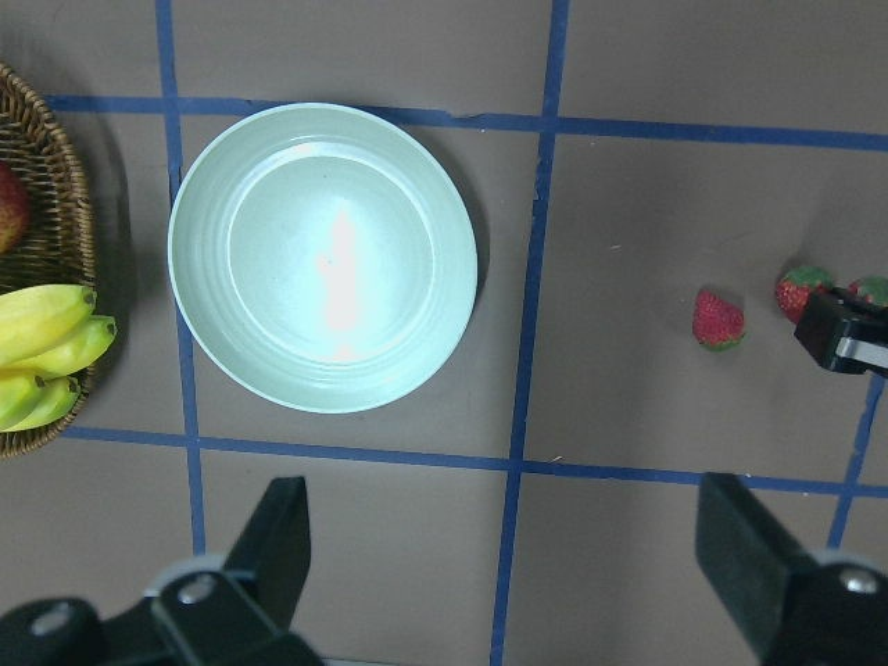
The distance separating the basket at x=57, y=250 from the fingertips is 0.40 m.
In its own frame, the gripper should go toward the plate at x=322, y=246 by 0.10 m to the left and 0.04 m up.
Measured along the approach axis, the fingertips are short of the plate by 0.28 m.
